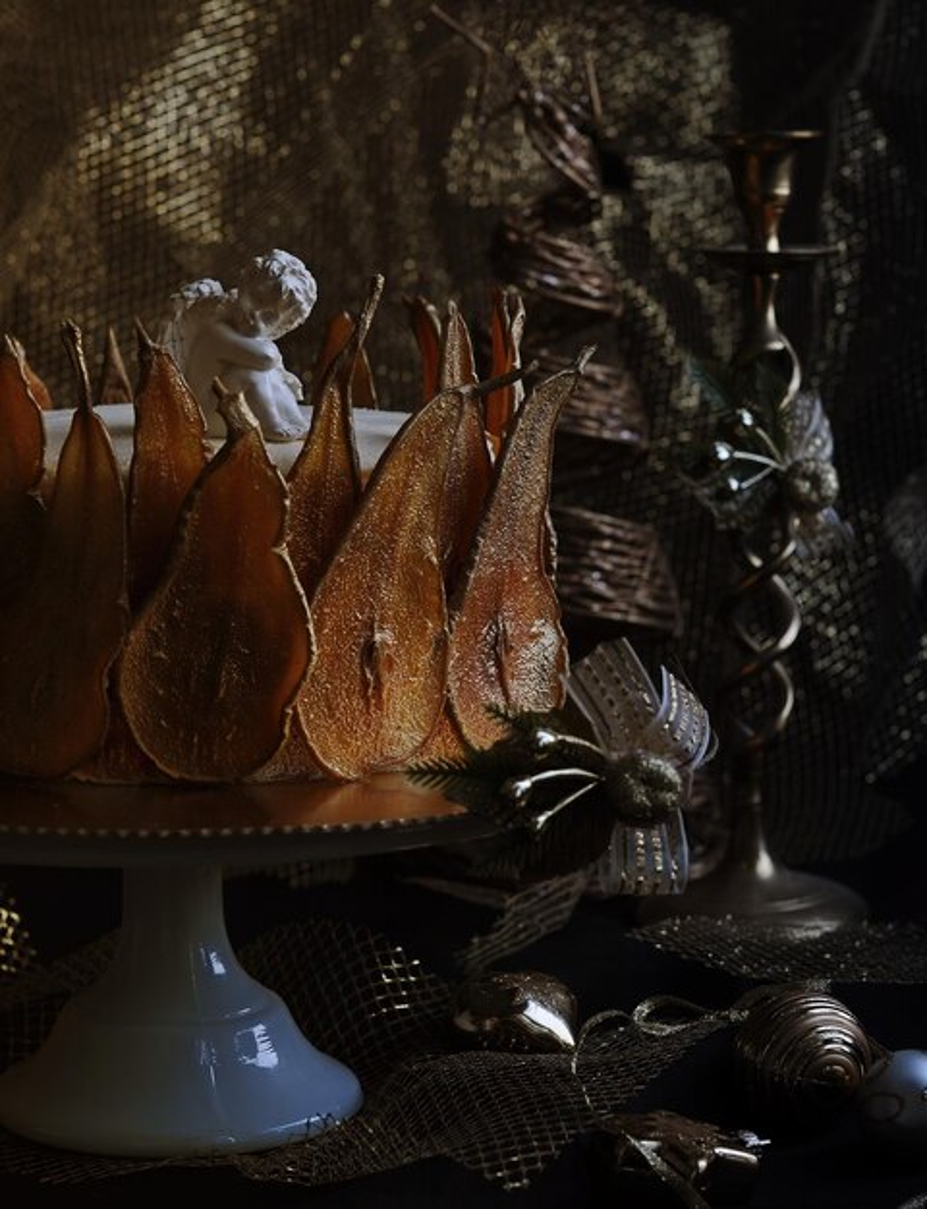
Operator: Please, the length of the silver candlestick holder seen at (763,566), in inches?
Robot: 10.2 inches.
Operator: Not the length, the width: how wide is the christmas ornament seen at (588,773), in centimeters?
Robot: 6.3 centimeters.
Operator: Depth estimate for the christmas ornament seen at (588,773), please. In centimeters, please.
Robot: 89.5 centimeters.
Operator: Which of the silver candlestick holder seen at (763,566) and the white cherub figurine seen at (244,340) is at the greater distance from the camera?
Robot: The silver candlestick holder.
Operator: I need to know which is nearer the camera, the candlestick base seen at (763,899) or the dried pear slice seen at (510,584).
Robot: The dried pear slice.
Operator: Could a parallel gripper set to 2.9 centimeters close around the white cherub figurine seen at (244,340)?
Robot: No.
